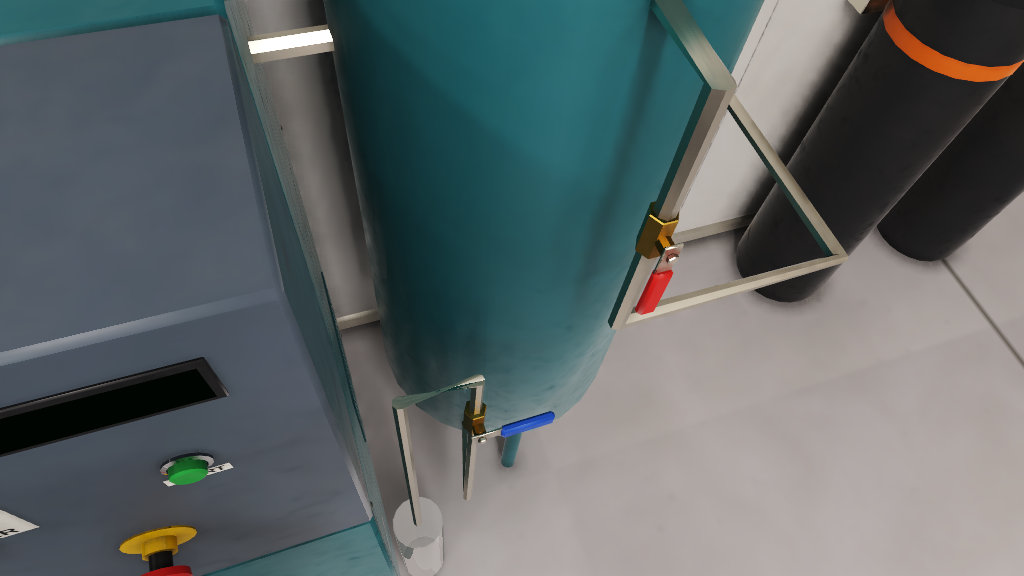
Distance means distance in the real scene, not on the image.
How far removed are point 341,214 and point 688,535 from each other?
3.077 feet

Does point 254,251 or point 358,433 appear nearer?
point 254,251

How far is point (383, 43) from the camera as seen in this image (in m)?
0.525

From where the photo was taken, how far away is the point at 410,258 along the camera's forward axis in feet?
2.518

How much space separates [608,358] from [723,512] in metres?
0.408

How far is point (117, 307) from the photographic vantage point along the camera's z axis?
0.296 metres

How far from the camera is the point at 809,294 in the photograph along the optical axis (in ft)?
5.555

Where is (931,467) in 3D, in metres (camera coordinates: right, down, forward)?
(0.928, 0.397, 1.523)

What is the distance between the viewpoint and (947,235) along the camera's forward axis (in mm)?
1718

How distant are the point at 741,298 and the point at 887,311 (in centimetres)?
37.3

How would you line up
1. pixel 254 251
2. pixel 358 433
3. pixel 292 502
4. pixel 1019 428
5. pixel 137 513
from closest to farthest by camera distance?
pixel 254 251
pixel 137 513
pixel 292 502
pixel 358 433
pixel 1019 428

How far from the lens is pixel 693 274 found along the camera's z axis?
1.742 m

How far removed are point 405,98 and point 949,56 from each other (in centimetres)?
95.8

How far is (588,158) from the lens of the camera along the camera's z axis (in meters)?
0.576

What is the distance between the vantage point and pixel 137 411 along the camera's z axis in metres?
0.345

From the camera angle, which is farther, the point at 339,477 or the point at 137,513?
the point at 339,477

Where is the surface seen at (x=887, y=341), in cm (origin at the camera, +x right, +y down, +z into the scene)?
(91.8, 13.1, 168.4)

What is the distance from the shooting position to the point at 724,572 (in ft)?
4.505

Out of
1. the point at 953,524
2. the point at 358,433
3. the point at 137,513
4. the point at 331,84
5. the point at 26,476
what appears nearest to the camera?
the point at 26,476

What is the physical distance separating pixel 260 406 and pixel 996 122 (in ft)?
5.414

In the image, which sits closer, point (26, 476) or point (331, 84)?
point (26, 476)

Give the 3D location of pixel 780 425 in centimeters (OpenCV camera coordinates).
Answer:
(60.3, 30.9, 154.7)

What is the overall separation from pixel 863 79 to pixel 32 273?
1.294 meters
